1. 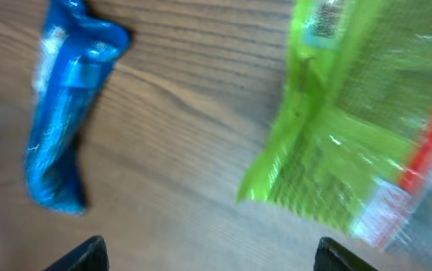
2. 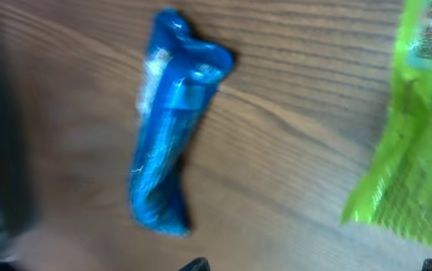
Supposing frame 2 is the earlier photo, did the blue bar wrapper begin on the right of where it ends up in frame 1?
yes
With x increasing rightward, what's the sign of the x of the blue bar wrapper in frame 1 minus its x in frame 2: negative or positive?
negative
